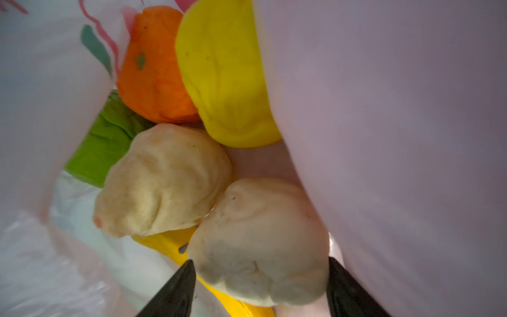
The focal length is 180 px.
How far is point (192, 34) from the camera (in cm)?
7.8
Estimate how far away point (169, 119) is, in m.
0.111
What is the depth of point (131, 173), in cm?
9.4
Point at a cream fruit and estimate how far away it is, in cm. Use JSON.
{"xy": [261, 241], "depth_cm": 8.2}
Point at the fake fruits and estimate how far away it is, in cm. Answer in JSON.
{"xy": [164, 178], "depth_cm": 9.5}
